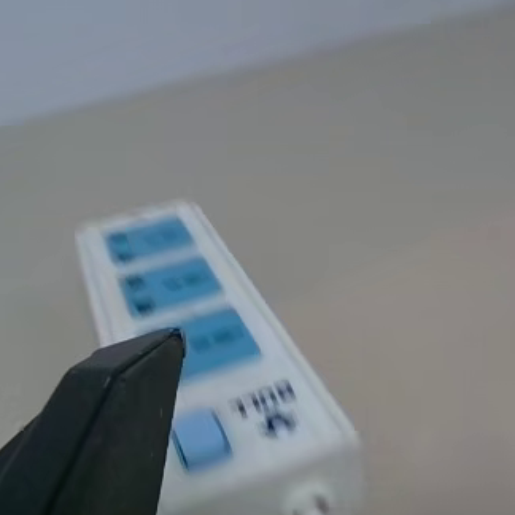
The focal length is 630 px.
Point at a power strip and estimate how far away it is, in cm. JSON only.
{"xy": [259, 437], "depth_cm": 16.1}
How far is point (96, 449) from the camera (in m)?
0.068
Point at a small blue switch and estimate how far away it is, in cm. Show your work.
Pixel: (199, 439)
Edges: (177, 446), (222, 431)
Size in pixels = sqrt((222 - 177)**2 + (446 - 431)**2) = 47 px
Physical size ~ 1.2 cm
Distance = focal length * physical size / size in pixels = 630 * 1.2 / 47 = 16.1 cm
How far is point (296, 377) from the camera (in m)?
0.180
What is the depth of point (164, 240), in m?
0.251
